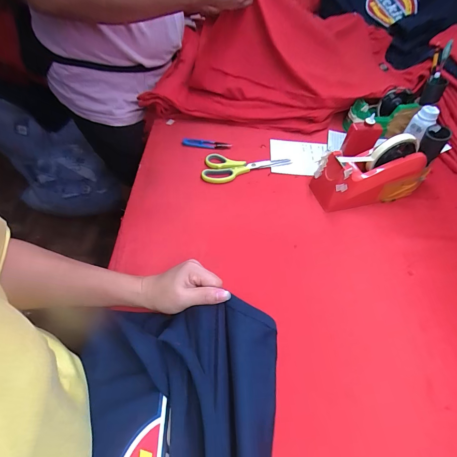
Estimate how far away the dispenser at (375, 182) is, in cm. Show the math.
Endpoints: (309, 187), (426, 164)
Physical span ~ 21.4 cm
Apparent span = sqrt((426 - 309)**2 + (187 - 164)**2) = 119 px
Focal length ~ 290 px
Depth = focal length * physical span / apparent span = 290 * 21.4 / 119 = 52.2 cm
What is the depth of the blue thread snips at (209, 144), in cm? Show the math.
Endpoints: (181, 141), (230, 147)
Physical span ~ 10.8 cm
Apparent span = sqrt((230 - 181)**2 + (147 - 141)**2) = 49 px
Depth = focal length * physical span / apparent span = 290 * 10.8 / 49 = 63.9 cm
